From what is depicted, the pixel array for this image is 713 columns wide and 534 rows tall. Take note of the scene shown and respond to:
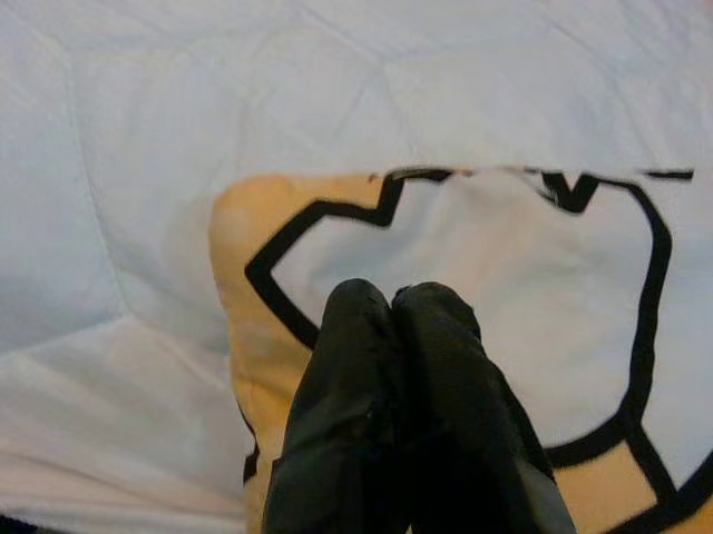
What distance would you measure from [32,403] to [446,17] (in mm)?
217

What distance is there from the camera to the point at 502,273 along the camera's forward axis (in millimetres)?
151

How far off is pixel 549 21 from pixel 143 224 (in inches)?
7.82

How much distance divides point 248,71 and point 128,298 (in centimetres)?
9.1

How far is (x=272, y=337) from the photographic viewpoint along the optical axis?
13.8 cm

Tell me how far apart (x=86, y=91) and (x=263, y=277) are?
89mm

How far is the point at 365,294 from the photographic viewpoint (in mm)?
87

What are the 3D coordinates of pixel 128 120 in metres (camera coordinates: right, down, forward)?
(-0.075, -0.048, 0.150)

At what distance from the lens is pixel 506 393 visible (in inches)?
2.58

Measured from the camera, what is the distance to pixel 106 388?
0.146 m

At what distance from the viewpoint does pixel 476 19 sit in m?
0.200

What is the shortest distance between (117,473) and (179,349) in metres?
0.045

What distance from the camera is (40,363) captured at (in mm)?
146

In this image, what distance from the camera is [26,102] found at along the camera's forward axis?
0.146 meters

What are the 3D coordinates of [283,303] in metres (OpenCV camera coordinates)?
(-0.022, 0.012, 0.139)

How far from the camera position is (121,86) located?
0.153 meters

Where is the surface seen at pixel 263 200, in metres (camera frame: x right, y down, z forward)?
(-0.028, -0.020, 0.139)

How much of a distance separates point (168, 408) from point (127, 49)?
125 mm
